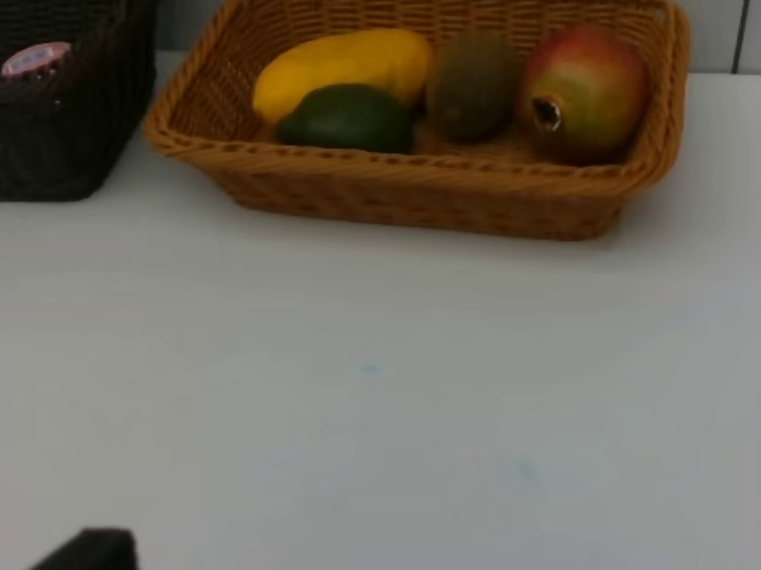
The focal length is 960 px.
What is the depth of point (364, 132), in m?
0.566
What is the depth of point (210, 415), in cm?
49.0
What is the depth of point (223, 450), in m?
0.474
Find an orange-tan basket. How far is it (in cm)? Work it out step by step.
Pixel: (417, 192)
Edges: (157, 95), (682, 119)
Size in pixels = √((682 - 157)² + (119 - 95)²) = 526 px
True size ≈ 29.7 cm
Distance = focal length · true size / size in pixels = 960 · 29.7 / 526 = 54.2 cm
